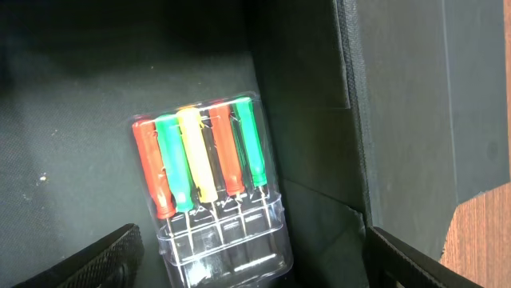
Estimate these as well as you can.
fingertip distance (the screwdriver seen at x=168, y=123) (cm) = 7.2
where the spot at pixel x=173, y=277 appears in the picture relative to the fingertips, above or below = below
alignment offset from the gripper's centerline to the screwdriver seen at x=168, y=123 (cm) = 4.3 left and 2.6 up
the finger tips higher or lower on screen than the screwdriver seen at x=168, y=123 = lower
